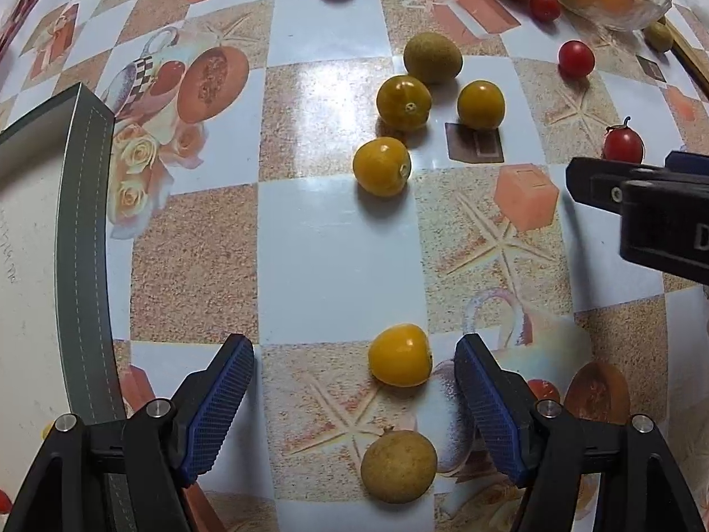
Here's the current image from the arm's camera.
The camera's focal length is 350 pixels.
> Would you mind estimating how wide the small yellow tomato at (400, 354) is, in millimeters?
~21 millimeters
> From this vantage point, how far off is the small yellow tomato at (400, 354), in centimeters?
~11 centimeters
